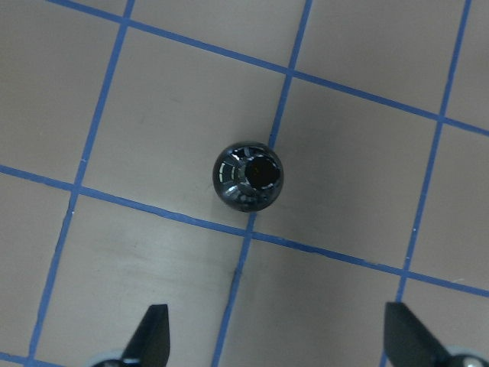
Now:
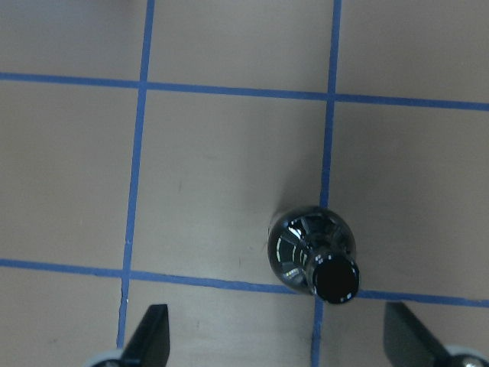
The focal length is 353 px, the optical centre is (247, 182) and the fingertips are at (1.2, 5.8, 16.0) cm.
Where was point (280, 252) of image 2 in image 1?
[223, 174]
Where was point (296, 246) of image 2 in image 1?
[235, 167]
